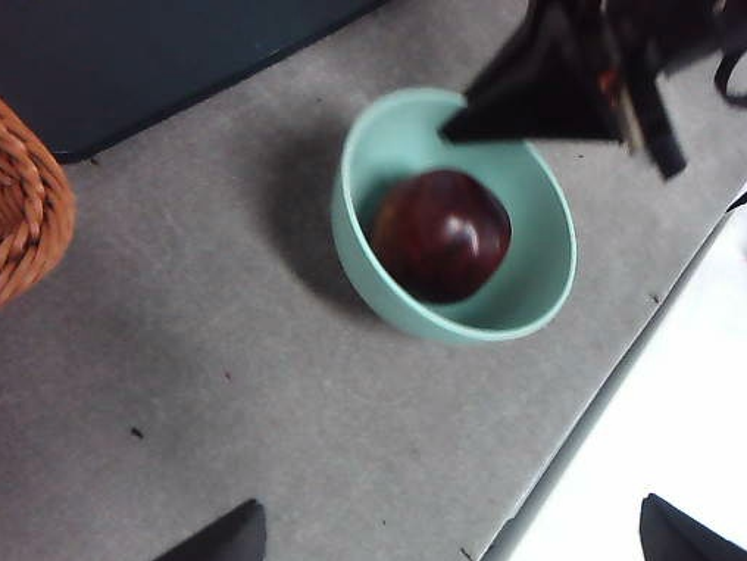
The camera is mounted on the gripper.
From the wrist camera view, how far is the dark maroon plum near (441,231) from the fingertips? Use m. 0.195 meters from the fingertips.
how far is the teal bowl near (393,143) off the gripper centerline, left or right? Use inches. 1.2 inches left, more or less.
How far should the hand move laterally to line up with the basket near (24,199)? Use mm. 143 millimeters left, more or less.
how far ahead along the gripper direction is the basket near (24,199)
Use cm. Approx. 12.0 centimeters.
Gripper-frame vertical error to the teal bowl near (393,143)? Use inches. You'd move 2.1 inches up.
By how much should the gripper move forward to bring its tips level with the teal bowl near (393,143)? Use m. Close to 0.230 meters.
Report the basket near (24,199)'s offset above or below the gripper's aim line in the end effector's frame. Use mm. It's 41 millimeters up in the gripper's frame.
